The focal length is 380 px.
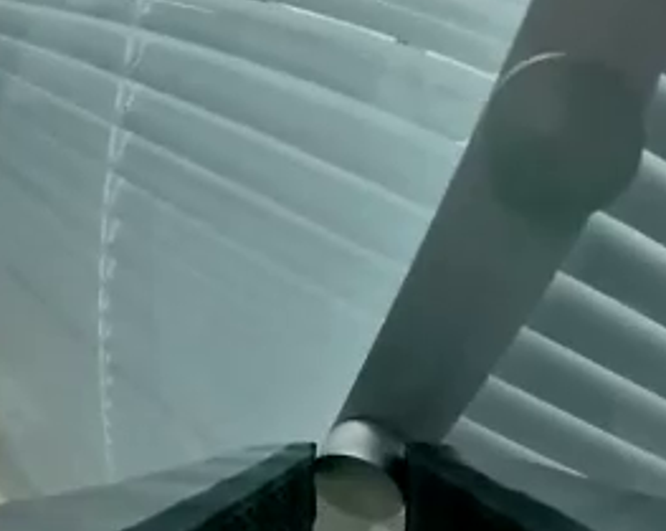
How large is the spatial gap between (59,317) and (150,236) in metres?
0.122

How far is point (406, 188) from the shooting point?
0.126m

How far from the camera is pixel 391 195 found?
0.129 meters

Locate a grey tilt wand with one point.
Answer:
[573,122]

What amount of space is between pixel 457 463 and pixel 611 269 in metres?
0.078

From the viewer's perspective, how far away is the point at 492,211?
0.076 m

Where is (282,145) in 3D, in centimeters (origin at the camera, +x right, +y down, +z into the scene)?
(-1.9, -4.4, 13.7)

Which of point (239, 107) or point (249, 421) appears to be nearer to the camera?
point (239, 107)

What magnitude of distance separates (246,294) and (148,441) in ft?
0.513

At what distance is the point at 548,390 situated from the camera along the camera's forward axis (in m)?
0.125

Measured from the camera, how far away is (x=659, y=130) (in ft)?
0.285

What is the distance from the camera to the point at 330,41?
0.390 ft

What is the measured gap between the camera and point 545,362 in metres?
0.122

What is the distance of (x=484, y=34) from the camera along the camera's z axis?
10.1cm

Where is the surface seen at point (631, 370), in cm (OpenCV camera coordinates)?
(10.6, 3.8, 11.1)

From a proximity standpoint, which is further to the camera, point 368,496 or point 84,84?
point 84,84

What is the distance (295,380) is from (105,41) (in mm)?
184

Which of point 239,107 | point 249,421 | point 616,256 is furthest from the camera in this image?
point 249,421
